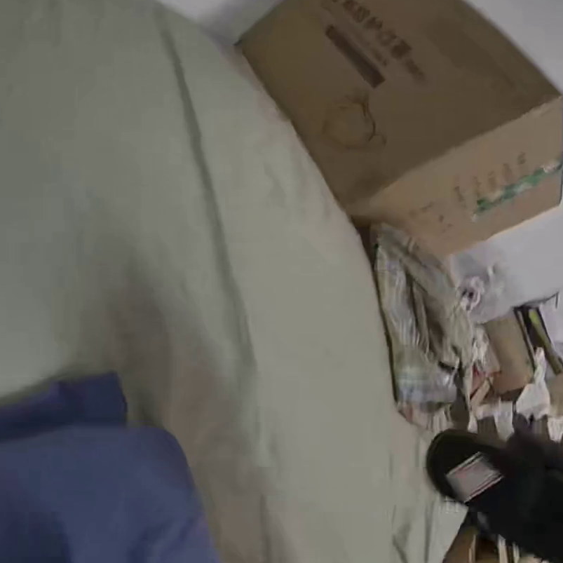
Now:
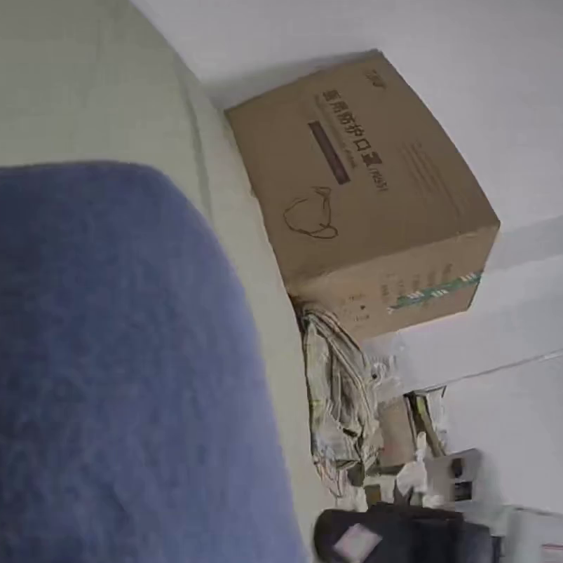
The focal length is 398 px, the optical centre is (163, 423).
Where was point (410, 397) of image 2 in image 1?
[522, 311]
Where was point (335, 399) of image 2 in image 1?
[421, 329]
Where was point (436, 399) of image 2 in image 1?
[550, 309]
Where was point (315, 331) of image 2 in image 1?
[386, 255]
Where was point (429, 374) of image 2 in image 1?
[533, 283]
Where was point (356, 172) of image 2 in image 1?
[388, 69]
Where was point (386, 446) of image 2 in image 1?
[502, 370]
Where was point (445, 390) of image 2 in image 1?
[558, 298]
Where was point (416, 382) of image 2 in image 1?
[522, 294]
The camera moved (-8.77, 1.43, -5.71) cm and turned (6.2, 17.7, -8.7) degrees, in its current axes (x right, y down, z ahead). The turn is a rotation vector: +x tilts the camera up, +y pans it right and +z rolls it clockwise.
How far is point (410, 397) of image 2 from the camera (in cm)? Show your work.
Same point in image 1: (522, 311)
Lens distortion: too large to triangulate
Depth by eye ≈ 232.5 cm
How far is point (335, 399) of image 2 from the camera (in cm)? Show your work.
Same point in image 1: (421, 329)
Lens distortion: too large to triangulate
Depth by eye ≈ 73.0 cm
